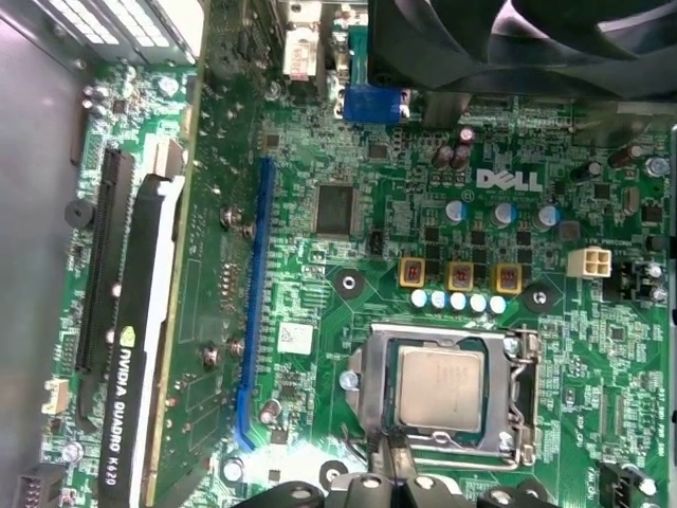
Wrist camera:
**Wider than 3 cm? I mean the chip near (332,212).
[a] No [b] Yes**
a

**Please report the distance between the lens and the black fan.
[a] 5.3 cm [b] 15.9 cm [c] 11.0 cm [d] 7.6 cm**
c

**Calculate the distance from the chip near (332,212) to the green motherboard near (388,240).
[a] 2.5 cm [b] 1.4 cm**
a

